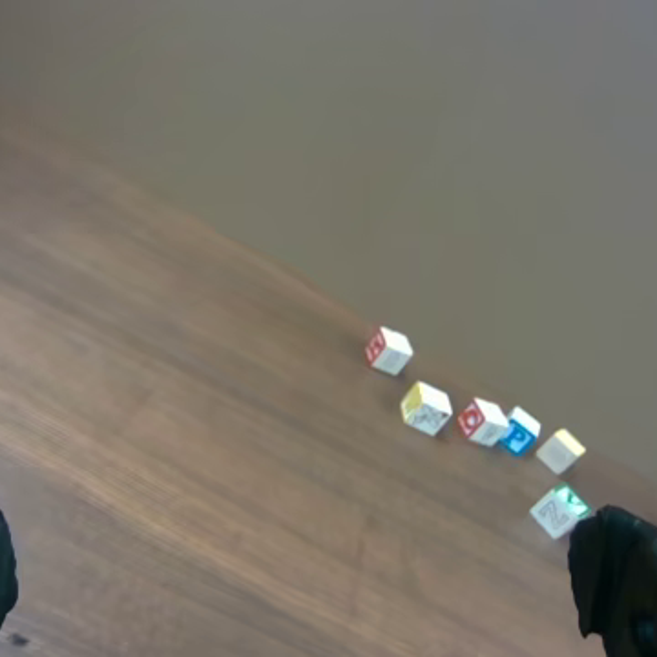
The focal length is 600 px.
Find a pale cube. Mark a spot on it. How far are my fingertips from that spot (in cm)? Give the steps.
Where the fingertips would meet: pixel (299, 540), depth ≈ 9.5 cm
Pale cube: pixel (426, 409), depth ≈ 50.2 cm
Forward = object depth − fingertip depth = 50.2 − 9.5 = 40.7 cm
Right of the fingertips ≈ 10.3 cm
Down from the fingertips ≈ 3.3 cm
Straight-line distance = √(forward² + right² + down²) = √(40.7² + 10.3² + 3.3²) = 42.1 cm
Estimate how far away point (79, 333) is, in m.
0.39
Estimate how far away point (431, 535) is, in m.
0.41
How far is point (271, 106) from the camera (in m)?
0.57
